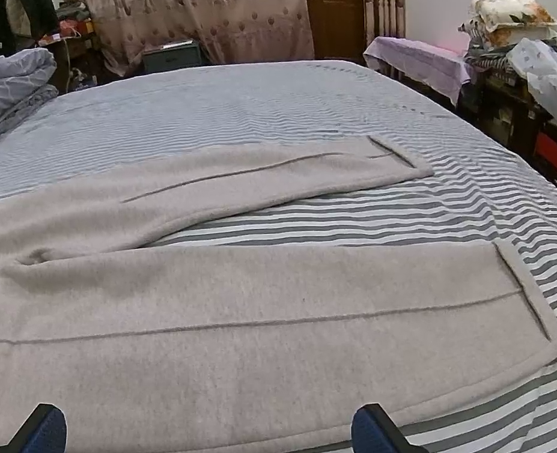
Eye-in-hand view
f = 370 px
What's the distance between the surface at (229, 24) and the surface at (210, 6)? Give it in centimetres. Roughly 25.0 cm.
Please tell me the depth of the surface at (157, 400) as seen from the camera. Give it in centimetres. Roughly 22.6 cm from the viewpoint.
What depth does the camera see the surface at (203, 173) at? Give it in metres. About 0.516 m.
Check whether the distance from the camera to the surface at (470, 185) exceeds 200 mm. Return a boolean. True
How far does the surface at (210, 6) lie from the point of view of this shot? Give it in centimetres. Estimated at 292.3 cm.
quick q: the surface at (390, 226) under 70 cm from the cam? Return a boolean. True
